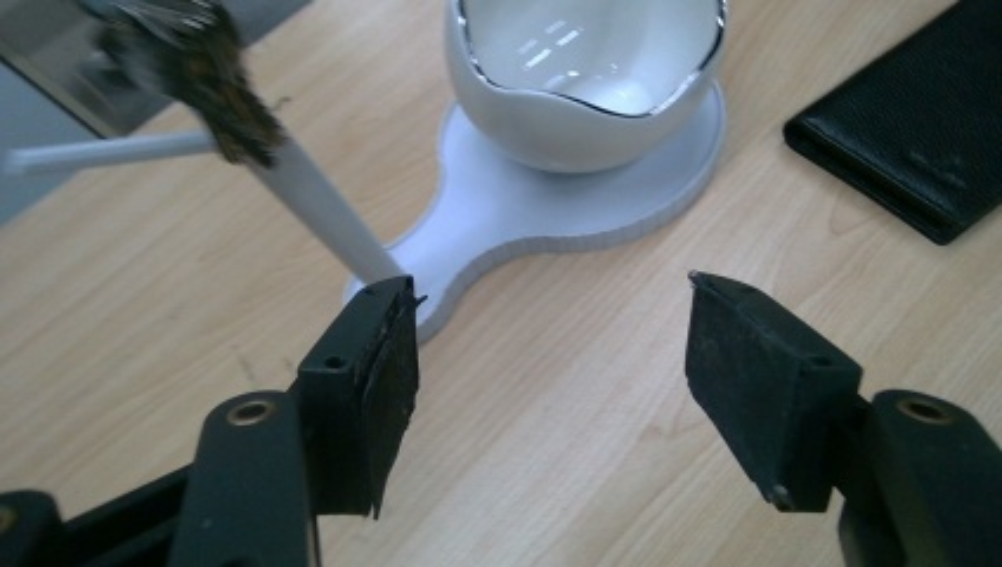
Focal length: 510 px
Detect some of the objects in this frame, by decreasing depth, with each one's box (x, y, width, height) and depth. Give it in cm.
- white ceramic bowl: [447, 0, 279, 172], 31.1 cm
- black leather wallet: [785, 0, 217, 243], 24.5 cm
- white plastic stick: [248, 139, 156, 145], 18.5 cm
- white plastic stick: [2, 130, 213, 45], 14.9 cm

